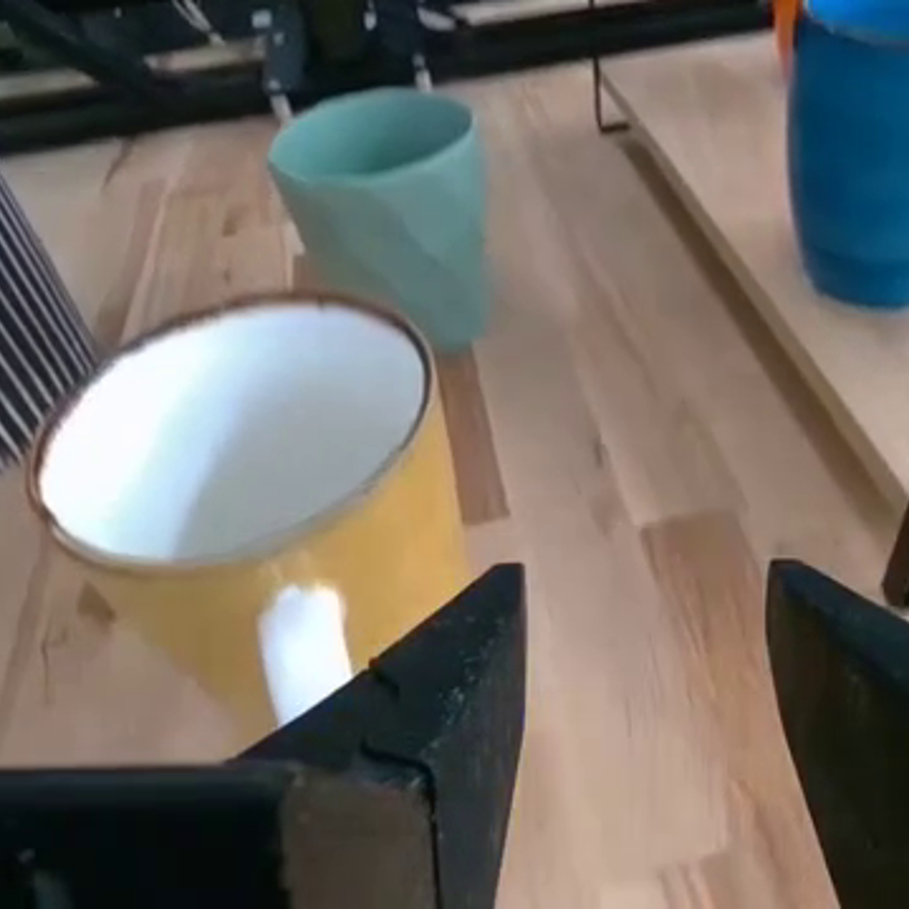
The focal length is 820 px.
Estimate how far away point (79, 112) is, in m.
0.607
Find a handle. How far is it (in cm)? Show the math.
Pixel: (299, 635)
Endpoints: (261, 658), (346, 647)
Span in the image = √((346 - 261)² + (658 - 647)²) = 86 px
Physical span ≈ 1.6 cm
Depth = focal length · physical span / span in the image = 820 · 1.6 / 86 = 15.3 cm
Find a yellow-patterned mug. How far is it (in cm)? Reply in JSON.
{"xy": [243, 468], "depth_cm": 23.7}
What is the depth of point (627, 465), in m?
0.331
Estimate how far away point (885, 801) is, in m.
0.074
